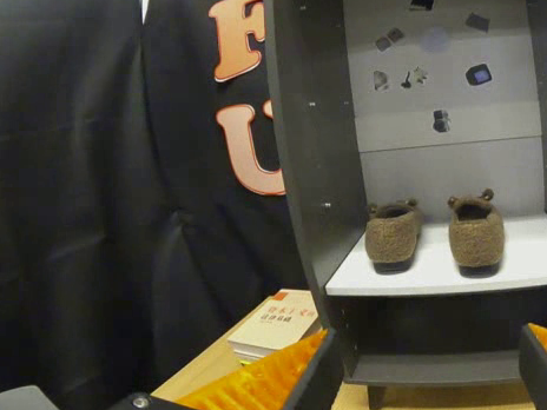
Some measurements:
Q: What's the range from the camera to the spot at <459, 392>?
A: 529 mm.
Q: What's the range from the camera to the spot at <331, 225>?
A: 567 mm.
Q: What's the range from the camera to the white shelf near <446, 275>?
A: 451 mm.
Q: What's the range from the camera to the spot at <111, 55>?
A: 1137 mm.
Q: What's the range from the camera to the spot at <420, 202>?
A: 689 mm.
